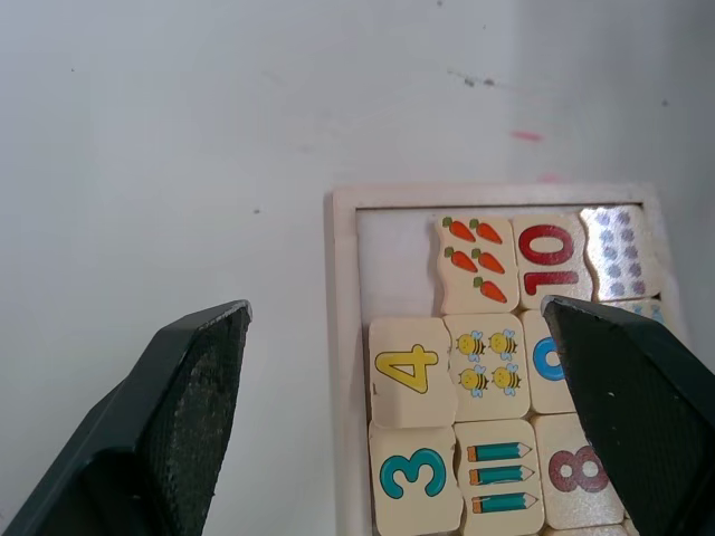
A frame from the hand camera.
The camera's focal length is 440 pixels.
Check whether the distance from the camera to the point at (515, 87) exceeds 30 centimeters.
no
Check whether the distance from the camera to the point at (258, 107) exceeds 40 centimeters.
no
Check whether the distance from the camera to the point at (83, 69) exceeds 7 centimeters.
yes
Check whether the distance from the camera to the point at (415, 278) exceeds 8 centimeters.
yes
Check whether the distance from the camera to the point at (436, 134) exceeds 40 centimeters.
no
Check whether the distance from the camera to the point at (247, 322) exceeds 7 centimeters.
yes
